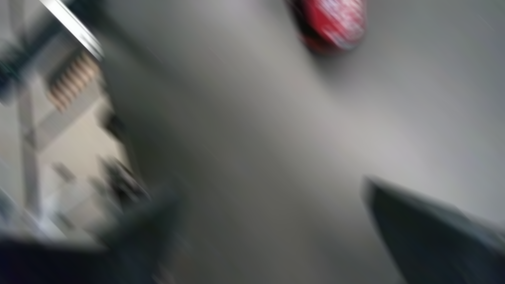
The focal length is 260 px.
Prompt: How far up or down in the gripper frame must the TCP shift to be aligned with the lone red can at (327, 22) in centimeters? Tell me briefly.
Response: Should be 7.8 cm up.

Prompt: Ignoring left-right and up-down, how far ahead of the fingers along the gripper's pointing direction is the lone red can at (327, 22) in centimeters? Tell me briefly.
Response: Still 16.0 cm.

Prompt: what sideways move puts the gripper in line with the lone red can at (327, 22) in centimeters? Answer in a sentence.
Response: My estimate is 5.6 cm to the right.

